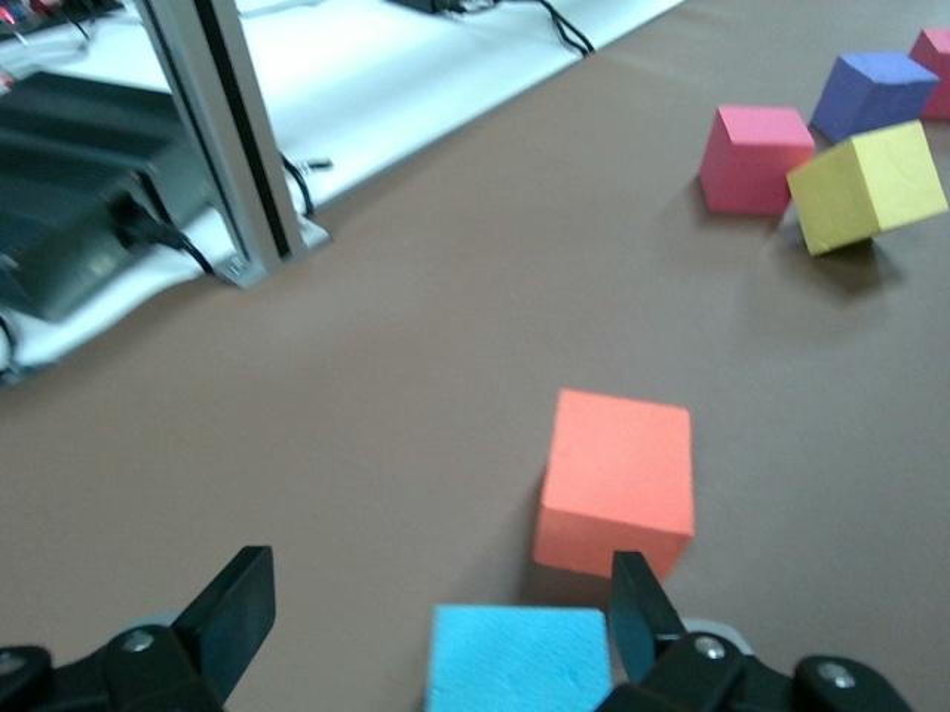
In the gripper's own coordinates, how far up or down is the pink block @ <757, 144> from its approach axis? 20.0 cm up.
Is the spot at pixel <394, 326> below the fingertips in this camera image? Nope.
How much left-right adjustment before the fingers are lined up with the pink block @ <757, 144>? 21.5 cm right.
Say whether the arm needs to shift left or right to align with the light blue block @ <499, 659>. Right.
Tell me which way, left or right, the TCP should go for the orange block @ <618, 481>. Right.
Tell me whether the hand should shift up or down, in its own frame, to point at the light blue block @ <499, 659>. Down.
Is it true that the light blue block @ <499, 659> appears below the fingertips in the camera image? Yep.
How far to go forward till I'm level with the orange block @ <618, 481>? 7.6 cm.
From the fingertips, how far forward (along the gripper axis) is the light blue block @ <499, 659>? 2.6 cm.
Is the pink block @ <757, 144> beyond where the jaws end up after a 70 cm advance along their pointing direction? Nope.
